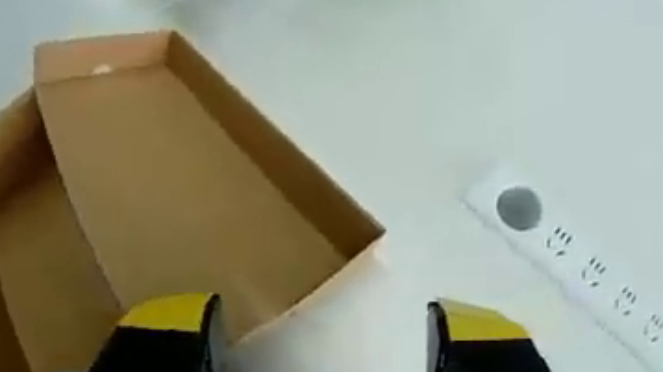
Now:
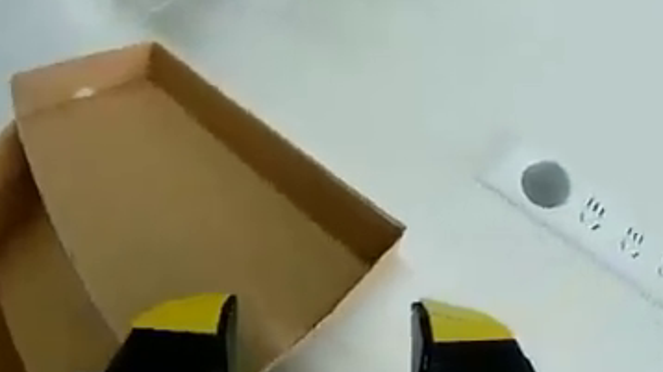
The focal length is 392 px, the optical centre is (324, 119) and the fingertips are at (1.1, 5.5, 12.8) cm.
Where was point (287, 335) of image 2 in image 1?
[267, 309]
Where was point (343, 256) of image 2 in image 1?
[325, 249]
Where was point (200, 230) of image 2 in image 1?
[201, 209]
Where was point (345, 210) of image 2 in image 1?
[332, 207]
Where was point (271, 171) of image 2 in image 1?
[269, 165]
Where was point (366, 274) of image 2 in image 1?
[343, 267]
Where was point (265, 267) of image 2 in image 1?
[254, 250]
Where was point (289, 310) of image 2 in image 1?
[271, 287]
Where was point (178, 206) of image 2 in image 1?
[183, 185]
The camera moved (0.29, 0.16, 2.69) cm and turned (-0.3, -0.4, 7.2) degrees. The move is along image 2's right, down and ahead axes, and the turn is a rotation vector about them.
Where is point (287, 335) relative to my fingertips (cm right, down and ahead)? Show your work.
Same point in image 1: (267, 309)
Lens distortion: too large to triangulate
Estimated depth ~ 18.6 cm
Right of the camera ~ -2.0 cm
Down from the camera ~ 11.5 cm
Offset = (right, down, depth) - fingertips = (-2.0, 11.5, 18.6) - (1.1, 5.5, 12.8) = (-3.1, 6.0, 5.8) cm
Is that point where the fingertips would close? no
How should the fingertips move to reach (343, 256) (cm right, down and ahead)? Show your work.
Same point in image 1: (325, 249)
Lens distortion: small
With the camera's turn undone = (325, 249) rotated by (0.3, 0.4, -7.2) degrees = (344, 245)
Parallax in y = 245 - 256 = -11 px
Pixels from centre = 245 - 119 = 126 px
Depth = (focal length * move down - pixels from centre * move ahead) / parallax = (392 * 0.16 - 126 * 2.69) / (-11) = (62.72 - 338.94) / (-11) = -276.22 / (-11) = 25.1 cm
Right of the camera ~ 1.3 cm
Down from the camera ~ 9.1 cm
Offset = (right, down, depth) - fingertips = (1.3, 9.1, 25.1) - (1.1, 5.5, 12.8) = (0.2, 3.6, 12.3) cm
Is that point where the fingertips would close? no
